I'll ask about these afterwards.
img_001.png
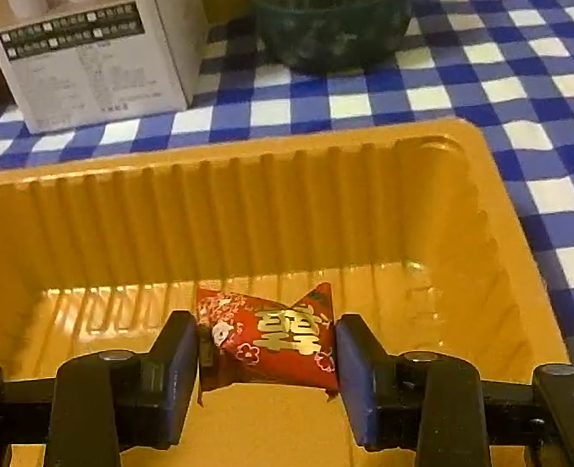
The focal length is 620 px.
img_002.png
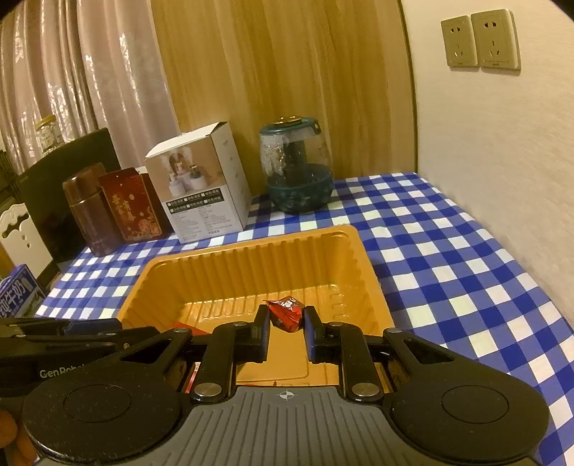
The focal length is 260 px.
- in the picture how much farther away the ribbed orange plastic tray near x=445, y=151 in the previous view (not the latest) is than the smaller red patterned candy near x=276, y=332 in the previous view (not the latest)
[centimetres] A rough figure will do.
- Roughly 15 cm.
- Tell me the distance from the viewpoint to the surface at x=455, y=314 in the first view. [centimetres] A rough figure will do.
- The surface at x=455, y=314 in the first view sits about 27 cm away.
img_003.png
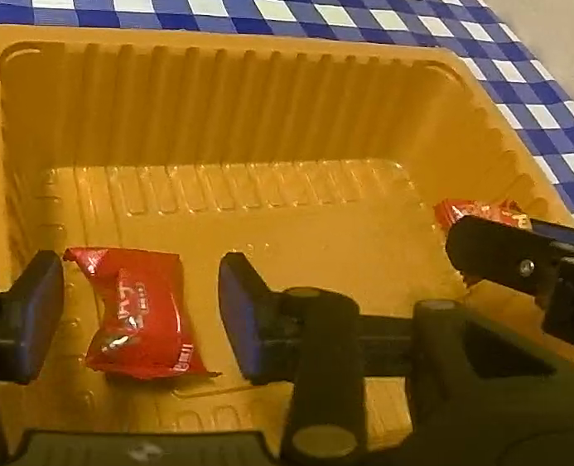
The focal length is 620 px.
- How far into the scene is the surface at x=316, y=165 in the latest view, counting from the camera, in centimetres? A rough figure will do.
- Around 35 cm.
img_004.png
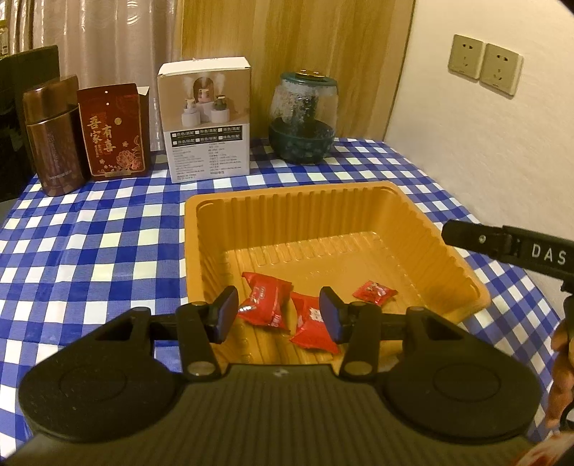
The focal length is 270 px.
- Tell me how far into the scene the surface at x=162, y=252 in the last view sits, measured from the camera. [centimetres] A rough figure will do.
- It's about 30 cm away.
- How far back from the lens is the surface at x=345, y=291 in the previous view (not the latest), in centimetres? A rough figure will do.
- Estimated at 30 cm.
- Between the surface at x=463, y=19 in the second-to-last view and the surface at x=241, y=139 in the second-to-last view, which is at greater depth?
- I'd go with the surface at x=463, y=19 in the second-to-last view.
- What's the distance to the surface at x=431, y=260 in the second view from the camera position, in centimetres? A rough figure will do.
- I'd estimate 32 cm.
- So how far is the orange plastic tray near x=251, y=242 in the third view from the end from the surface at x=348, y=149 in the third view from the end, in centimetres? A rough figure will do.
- Estimated: 35 cm.
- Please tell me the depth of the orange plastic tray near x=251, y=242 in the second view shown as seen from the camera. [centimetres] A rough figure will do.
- I'd estimate 32 cm.
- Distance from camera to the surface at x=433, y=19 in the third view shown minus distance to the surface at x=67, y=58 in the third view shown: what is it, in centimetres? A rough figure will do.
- by 28 cm
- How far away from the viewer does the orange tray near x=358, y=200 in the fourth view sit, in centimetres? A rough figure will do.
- About 33 cm from the camera.
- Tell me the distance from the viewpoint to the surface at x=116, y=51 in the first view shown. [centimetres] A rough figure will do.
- Maybe 42 cm.
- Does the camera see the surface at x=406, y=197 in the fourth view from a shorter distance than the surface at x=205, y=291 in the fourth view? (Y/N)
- N
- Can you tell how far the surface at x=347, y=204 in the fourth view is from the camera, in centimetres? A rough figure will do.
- Roughly 33 cm from the viewpoint.
